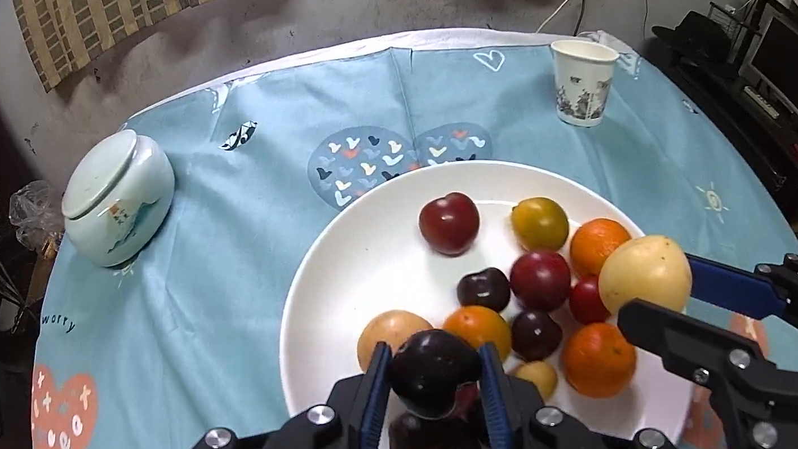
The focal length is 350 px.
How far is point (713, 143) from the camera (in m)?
0.313
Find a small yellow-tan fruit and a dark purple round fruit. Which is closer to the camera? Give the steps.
Small yellow-tan fruit: at (651, 269), depth ≈ 10.1 cm
Dark purple round fruit: at (485, 287), depth ≈ 20.1 cm
Depths: 10.1 < 20.1
Answer: small yellow-tan fruit
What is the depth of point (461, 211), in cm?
21.7
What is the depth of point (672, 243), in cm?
10.4
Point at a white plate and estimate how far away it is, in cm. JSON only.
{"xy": [369, 264], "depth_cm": 22.7}
